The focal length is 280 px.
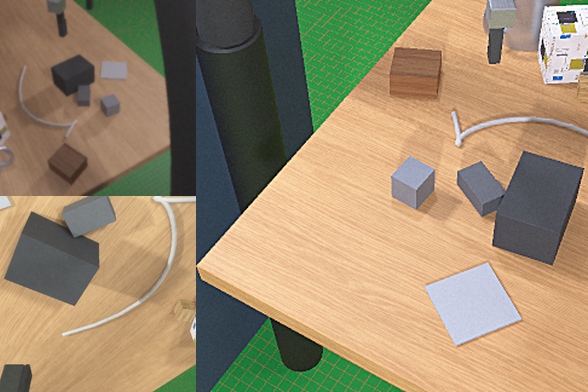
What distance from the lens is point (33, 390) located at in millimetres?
563

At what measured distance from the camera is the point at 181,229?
1.104ft

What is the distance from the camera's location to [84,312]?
1.392 feet

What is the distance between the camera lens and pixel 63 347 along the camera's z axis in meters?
0.477

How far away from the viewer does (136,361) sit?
0.502m

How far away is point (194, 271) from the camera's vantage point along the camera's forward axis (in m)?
0.376

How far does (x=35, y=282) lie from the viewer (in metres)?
0.317
